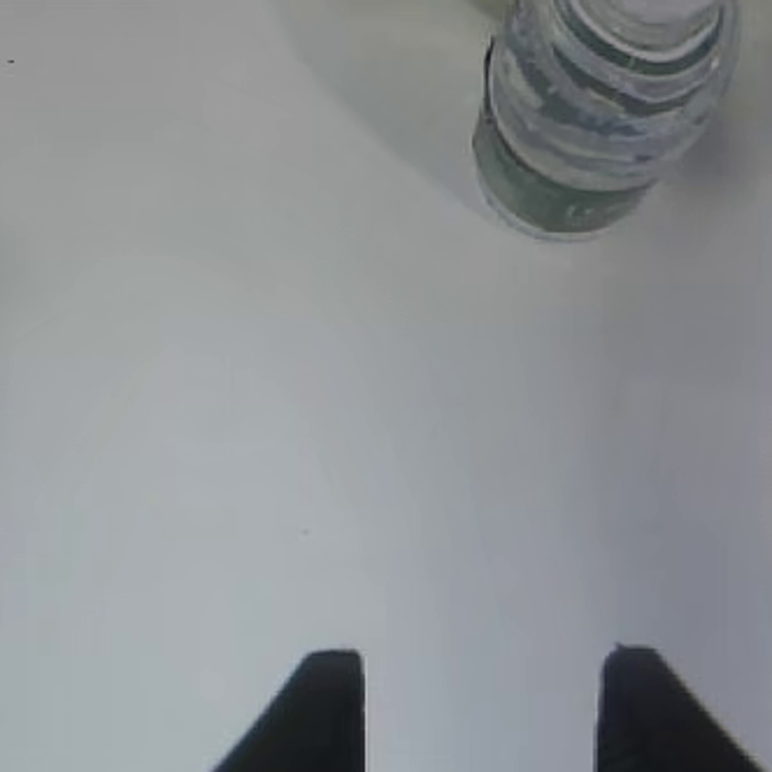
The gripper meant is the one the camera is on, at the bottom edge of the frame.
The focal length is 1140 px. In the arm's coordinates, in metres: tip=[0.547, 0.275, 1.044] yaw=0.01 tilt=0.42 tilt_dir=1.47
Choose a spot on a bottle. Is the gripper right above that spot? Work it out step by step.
Bottle: pixel (612, 52)
Spot straight below the gripper: (433, 573)
Offset right in the picture ≈ 0.036 m
Offset up in the picture ≈ 0.126 m
Picture right, in the arm's axes = (cos(yaw), sin(yaw)) = (cos(0.01), sin(0.01)) = (1.000, 0.010)
Picture up, in the arm's axes = (-sin(yaw), cos(yaw)) = (-0.010, 1.000)
Move = offset right * picture right + offset up * picture up = 0.036 * (1.000, 0.010) + 0.126 * (-0.010, 1.000) = (0.035, 0.126) m
Goal = tip + move = (0.547, 0.275) + (0.035, 0.126) = (0.582, 0.401) m
Distance to move = sqrt(0.035^2 + 0.126^2) = 0.131 m
Lined up (within 0.02 m)? 0.131 >= 0.02, so no
